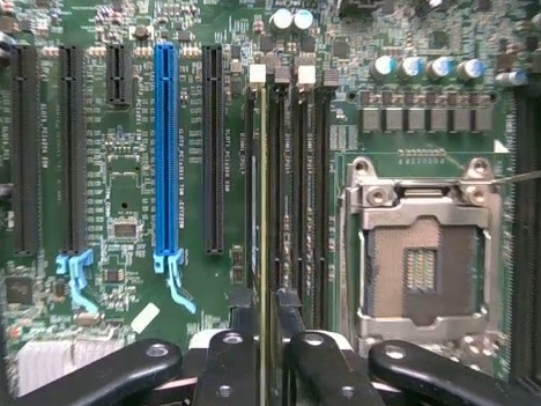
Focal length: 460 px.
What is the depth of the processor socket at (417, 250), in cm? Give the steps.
Physical size ~ 7.0 cm
Endpoints: (351, 250), (498, 250)
Size in the image = 498 - 351 = 147 px
Depth = focal length * physical size / size in the image = 460 * 7.0 / 147 = 21.9 cm
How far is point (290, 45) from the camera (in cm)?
20.4
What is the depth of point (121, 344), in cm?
20.4
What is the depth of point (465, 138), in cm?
21.0
